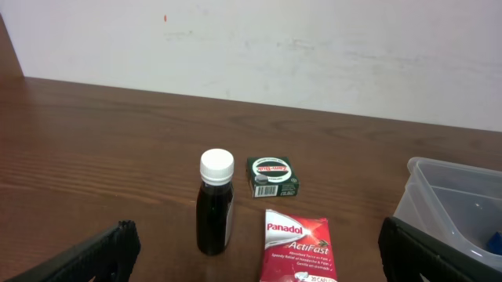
### Depth to the packet seen at column 299, row 261, please. Answer in a sentence.
The estimated depth of the packet seen at column 299, row 261 from the camera is 234 mm.

### For alignment with the container seen at column 447, row 219, what lateral step should the arm take? Answer in a sentence.
The side offset from the fingertips to the container seen at column 447, row 219 works out to 173 mm to the right.

### How should I move — left/right, up/down — so the gripper aims at the packet seen at column 299, row 261? Answer in a sentence.
To face the packet seen at column 299, row 261 head-on, the hand should translate 43 mm to the right and 130 mm down.

### How far in front of the end effector tip, along its axis, is the bottle seen at column 215, row 199? Answer in a sentence.
The bottle seen at column 215, row 199 lies ahead of the gripper tips, along the gripper axis, by 112 mm.

### You're trying to reach the bottle seen at column 215, row 199. Move left or right? Answer in a sentence.
For alignment with the bottle seen at column 215, row 199, the direction of travel is left.

### Tell me how much farther the gripper must advance to line up with the container seen at column 447, row 219. Answer in a sentence.
Measured along the approach axis, the fingertips are short of the container seen at column 447, row 219 by 99 mm.

